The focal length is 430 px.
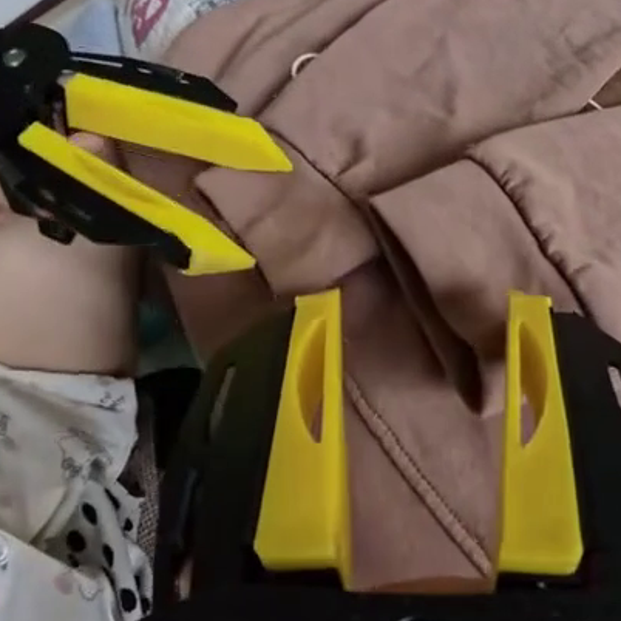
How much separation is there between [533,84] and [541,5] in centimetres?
15.4

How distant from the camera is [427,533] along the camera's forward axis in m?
0.202

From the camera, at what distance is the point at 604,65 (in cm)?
29.7

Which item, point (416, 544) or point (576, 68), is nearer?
point (416, 544)

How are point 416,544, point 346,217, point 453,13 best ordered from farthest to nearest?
point 453,13 > point 346,217 > point 416,544

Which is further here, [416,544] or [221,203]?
[221,203]

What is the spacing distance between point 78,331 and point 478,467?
0.422m

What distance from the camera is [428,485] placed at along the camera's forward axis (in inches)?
8.25

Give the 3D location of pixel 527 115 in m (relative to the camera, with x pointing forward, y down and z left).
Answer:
(0.294, -0.158, -0.165)

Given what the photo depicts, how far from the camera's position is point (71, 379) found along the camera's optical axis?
427 millimetres

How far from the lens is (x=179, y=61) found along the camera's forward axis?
0.454 m

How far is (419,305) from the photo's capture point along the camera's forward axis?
0.231 m

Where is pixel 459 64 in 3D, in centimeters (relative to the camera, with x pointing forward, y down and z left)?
(33.8, -22.4, -12.3)

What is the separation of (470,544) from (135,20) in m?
0.833

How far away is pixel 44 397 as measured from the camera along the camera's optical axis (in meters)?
0.407

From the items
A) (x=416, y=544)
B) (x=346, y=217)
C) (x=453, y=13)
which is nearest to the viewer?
(x=416, y=544)

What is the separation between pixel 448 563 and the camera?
19.3 centimetres

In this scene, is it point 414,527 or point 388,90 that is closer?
point 414,527

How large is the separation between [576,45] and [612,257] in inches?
9.68

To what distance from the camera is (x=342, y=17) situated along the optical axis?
0.412 metres

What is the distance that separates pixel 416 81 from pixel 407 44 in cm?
6.1

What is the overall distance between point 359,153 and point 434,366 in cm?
17.4

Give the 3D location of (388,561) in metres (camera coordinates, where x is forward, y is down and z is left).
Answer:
(0.203, 0.131, -0.034)
